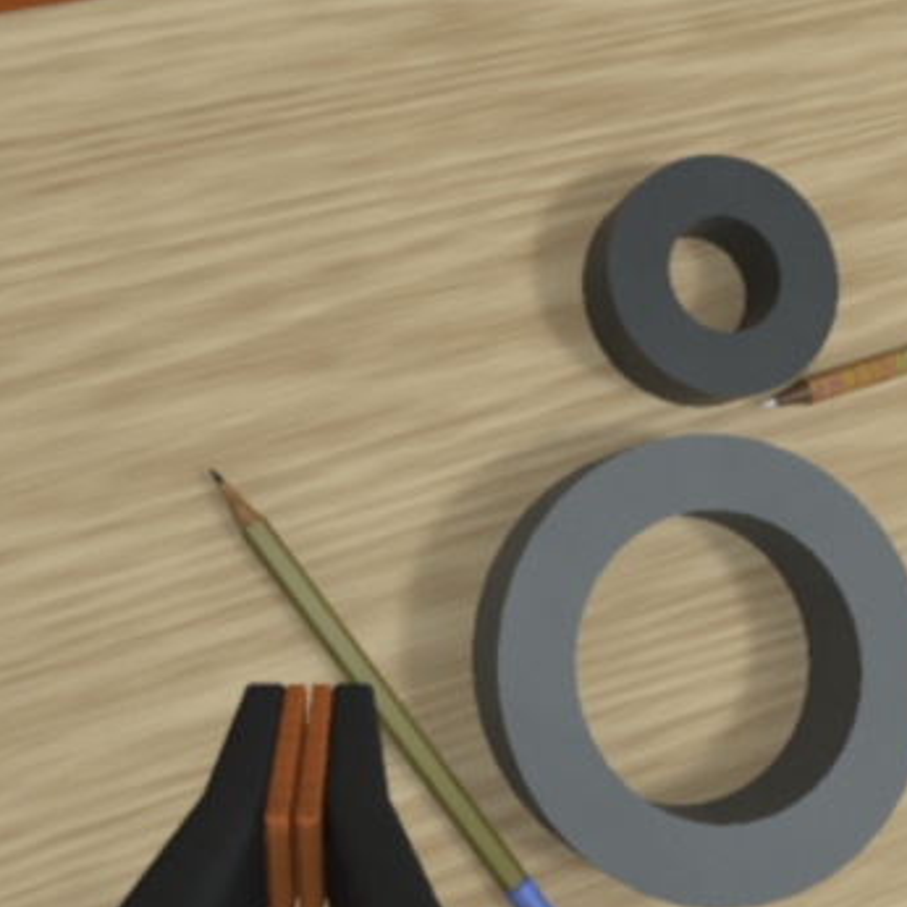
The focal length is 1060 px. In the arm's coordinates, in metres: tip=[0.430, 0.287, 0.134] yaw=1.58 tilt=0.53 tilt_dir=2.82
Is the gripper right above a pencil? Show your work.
Pencil: pixel (391, 714)
Going straight down, the gripper lands at: (251, 656)
Gap right in the image ≈ 0.034 m
Gap up in the image ≈ -0.013 m
Image right, in the arm's axes = (cos(yaw), sin(yaw)) = (cos(1.58), sin(1.58)) = (-0.009, 1.000)
Image up, in the arm's axes = (-sin(yaw), cos(yaw)) = (-1.000, -0.009)
Move = gap right · image right + gap up · image up = 0.034 · (-0.009, 1.000) + (-0.013) · (-1.000, -0.009) = (0.013, 0.034) m
Target = tip + move = (0.430, 0.287) + (0.013, 0.034) = (0.443, 0.321) m
Distance to move = √(0.013² + 0.034²) = 0.036 m
Lined up (within 0.02 m)? 0.036 ≥ 0.02, so no
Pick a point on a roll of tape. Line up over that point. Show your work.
Roll of tape: pixel (837, 719)
Going straight down, the gripper lands at: (251, 656)
Gap right in the image ≈ 0.149 m
Gap up in the image ≈ -0.016 m
Image right, in the arm's axes = (cos(yaw), sin(yaw)) = (cos(1.58), sin(1.58)) = (-0.009, 1.000)
Image up, in the arm's axes = (-sin(yaw), cos(yaw)) = (-1.000, -0.009)
Move = gap right · image right + gap up · image up = 0.149 · (-0.009, 1.000) + (-0.016) · (-1.000, -0.009) = (0.015, 0.149) m
Target = tip + move = (0.430, 0.287) + (0.015, 0.149) = (0.445, 0.436) m
Distance to move = √(0.015² + 0.149²) = 0.150 m
Lined up to begin with (within 0.02 m)? 0.150 ≥ 0.02, so no
